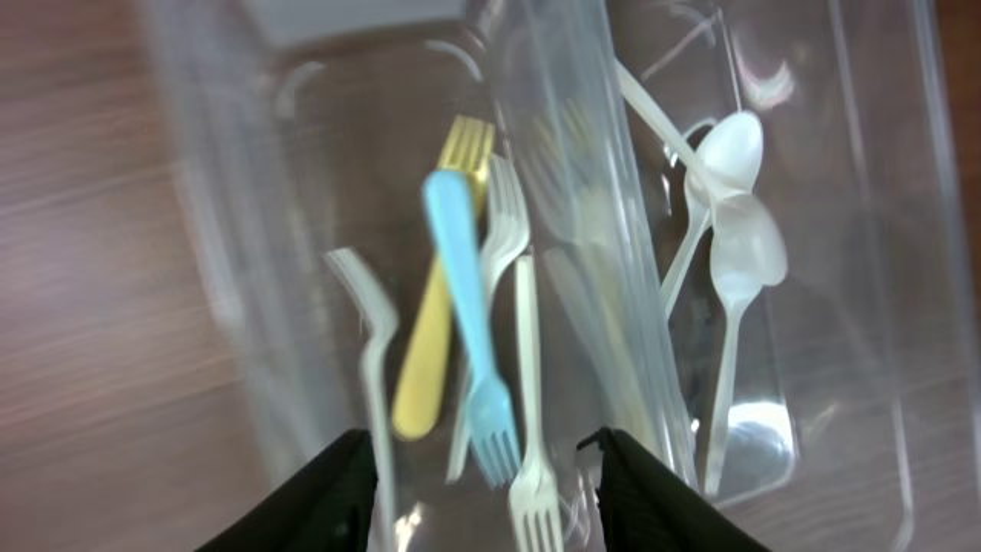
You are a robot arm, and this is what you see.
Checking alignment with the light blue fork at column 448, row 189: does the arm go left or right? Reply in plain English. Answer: It's left for the light blue fork at column 448, row 189.
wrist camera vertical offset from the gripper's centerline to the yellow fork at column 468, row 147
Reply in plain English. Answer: 19 millimeters up relative to the gripper axis.
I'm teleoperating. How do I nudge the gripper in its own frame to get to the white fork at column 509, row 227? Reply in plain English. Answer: It's 10 millimeters to the right, 20 millimeters down and 177 millimeters forward in the gripper's frame.
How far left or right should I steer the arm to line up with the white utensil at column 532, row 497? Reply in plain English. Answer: 24 millimeters to the right.
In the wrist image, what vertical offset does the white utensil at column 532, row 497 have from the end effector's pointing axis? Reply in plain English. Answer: Offset is 159 millimeters down.
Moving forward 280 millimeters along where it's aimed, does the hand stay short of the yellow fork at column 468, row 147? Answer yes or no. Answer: No.
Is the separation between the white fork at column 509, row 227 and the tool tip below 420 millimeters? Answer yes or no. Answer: Yes.
